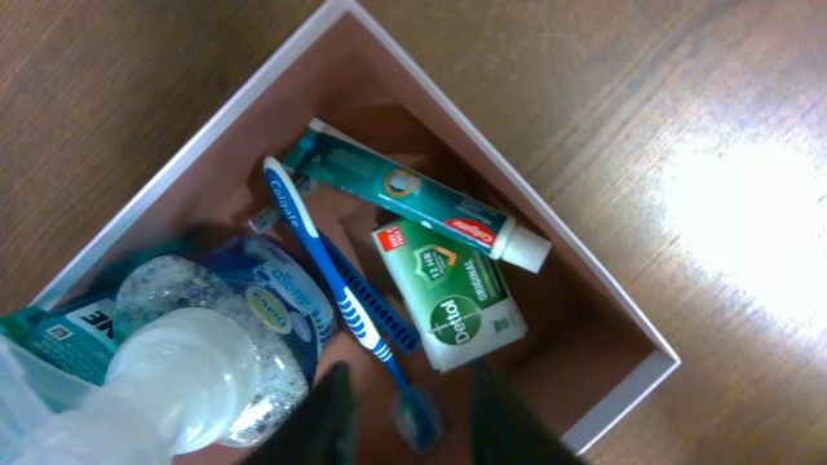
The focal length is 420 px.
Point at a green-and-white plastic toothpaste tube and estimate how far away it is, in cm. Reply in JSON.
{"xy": [328, 156], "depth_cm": 22.3}
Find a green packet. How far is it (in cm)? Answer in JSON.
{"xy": [469, 322], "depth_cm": 22.4}
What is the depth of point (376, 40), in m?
0.155
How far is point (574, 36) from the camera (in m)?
0.238
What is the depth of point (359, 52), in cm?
19.4
